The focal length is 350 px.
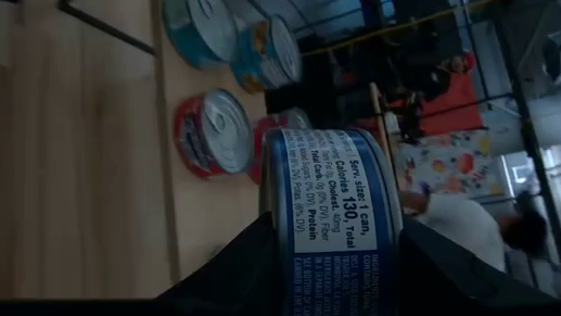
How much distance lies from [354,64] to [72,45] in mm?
2581

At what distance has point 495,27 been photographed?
351.3cm

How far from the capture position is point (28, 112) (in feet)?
1.16

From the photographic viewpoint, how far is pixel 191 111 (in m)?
0.32

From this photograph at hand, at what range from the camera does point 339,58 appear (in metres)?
2.71

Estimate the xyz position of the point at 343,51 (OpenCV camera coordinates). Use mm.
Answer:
(494, -828, 2738)

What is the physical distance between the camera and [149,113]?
50.3 cm

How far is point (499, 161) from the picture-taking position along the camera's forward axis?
361.3cm

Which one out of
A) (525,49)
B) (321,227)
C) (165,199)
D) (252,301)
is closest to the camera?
(252,301)

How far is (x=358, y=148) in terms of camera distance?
0.10 metres

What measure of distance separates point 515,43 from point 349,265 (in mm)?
4317

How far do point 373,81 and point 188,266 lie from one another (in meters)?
2.58

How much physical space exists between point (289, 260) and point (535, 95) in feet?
14.30

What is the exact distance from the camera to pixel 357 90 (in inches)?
102.75

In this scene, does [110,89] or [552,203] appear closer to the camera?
[110,89]

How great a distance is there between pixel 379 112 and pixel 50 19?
2.28m

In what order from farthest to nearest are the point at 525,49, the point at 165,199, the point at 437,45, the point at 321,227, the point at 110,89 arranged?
the point at 525,49
the point at 437,45
the point at 110,89
the point at 165,199
the point at 321,227

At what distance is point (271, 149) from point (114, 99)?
412 mm

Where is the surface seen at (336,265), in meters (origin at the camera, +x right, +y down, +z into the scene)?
(0.014, 0.026, 0.085)

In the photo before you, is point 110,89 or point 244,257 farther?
point 110,89

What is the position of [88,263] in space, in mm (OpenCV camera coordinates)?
(-200, 110, 373)

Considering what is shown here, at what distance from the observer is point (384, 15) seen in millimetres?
2825

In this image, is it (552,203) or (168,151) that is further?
(552,203)
